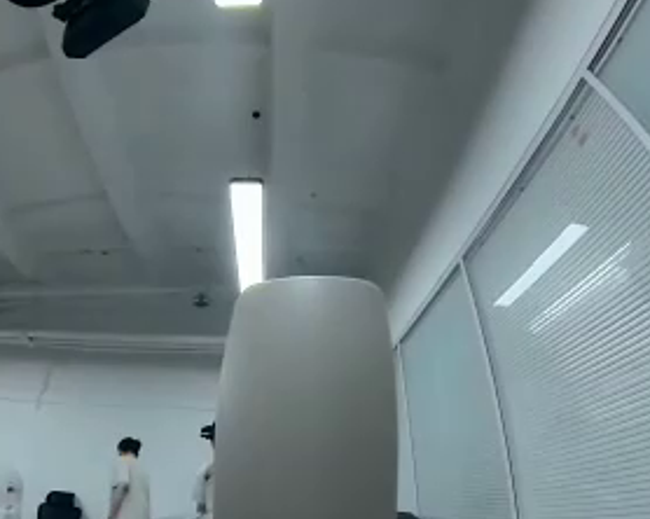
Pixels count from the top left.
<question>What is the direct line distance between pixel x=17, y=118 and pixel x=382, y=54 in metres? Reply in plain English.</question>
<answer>The distance of pixel x=17, y=118 from pixel x=382, y=54 is about 2.75m.</answer>
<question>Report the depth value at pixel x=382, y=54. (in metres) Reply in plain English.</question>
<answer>The image puts pixel x=382, y=54 at a depth of 2.22m.</answer>
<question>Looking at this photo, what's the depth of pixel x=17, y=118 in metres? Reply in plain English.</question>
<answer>Pixel x=17, y=118 appears at a camera distance of 2.29m.</answer>
